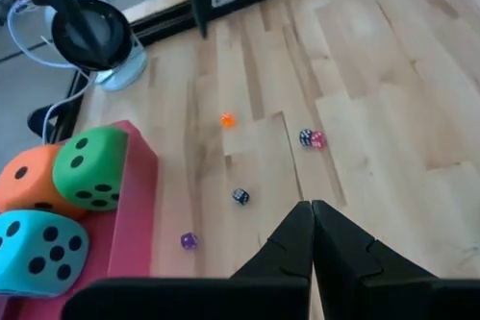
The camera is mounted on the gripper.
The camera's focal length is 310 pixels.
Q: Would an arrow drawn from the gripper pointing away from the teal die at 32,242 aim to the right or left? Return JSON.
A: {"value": "right"}
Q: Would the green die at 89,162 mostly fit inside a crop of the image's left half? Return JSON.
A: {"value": "yes"}
